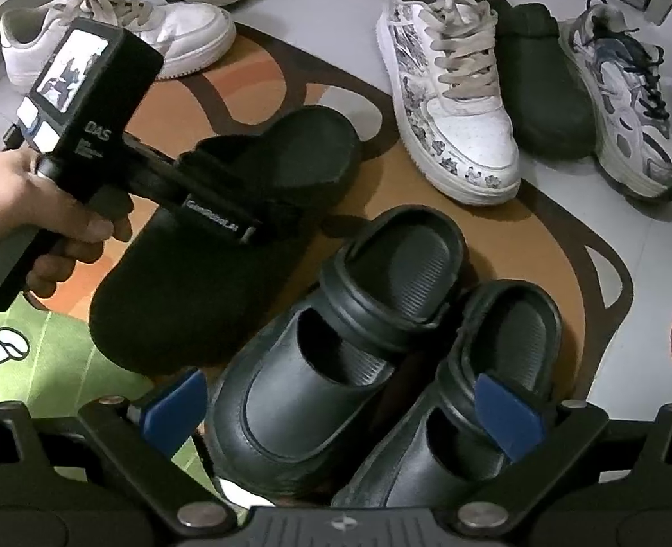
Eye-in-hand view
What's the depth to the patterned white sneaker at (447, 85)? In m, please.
~0.391 m
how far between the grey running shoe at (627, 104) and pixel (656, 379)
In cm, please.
~27.3 cm
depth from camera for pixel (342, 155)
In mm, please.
~385 mm
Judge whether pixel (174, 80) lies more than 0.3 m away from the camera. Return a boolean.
True
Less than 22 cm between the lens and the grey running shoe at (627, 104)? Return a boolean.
False
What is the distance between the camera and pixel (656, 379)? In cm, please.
~36.5 cm
